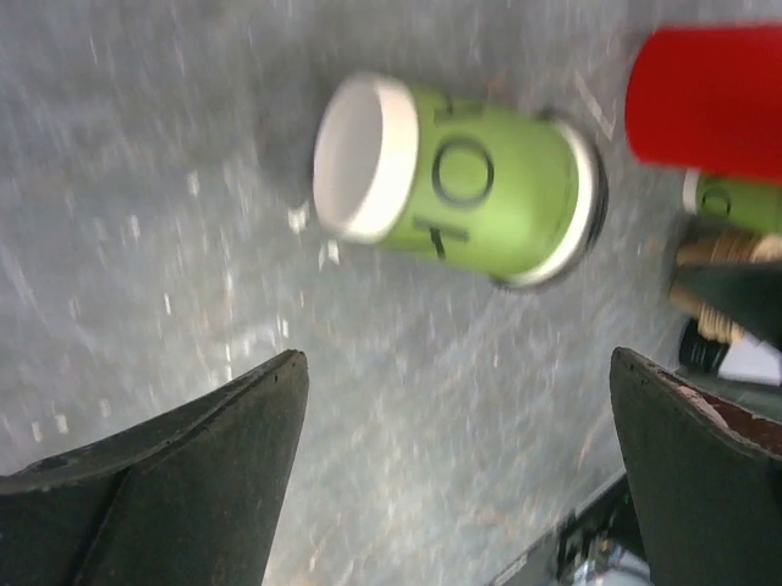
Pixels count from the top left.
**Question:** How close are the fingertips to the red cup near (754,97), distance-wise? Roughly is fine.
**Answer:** 30 cm

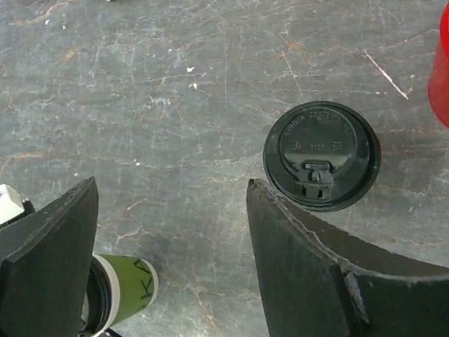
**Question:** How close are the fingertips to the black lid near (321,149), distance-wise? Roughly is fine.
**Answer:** 20 cm

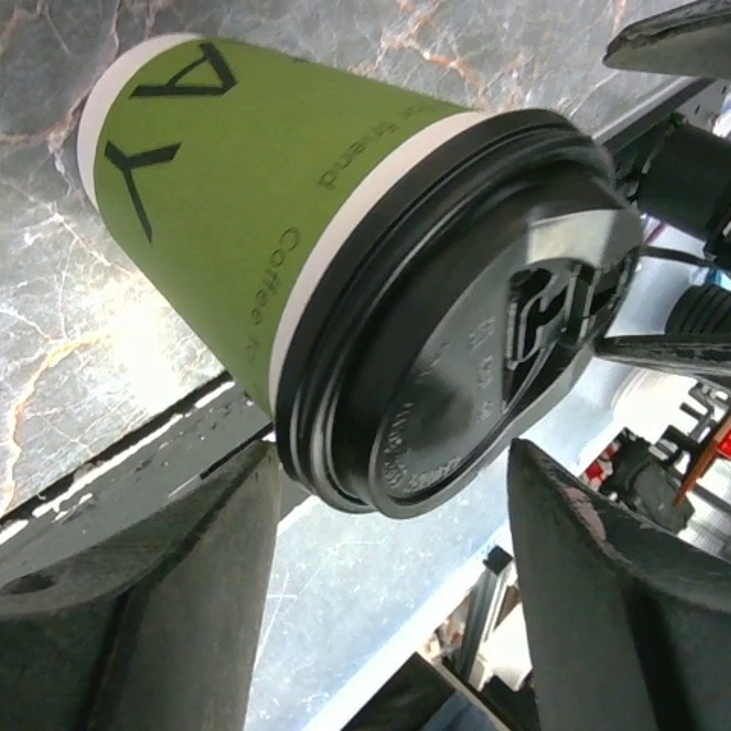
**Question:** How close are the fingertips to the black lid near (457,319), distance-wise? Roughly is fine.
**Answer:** 5 cm

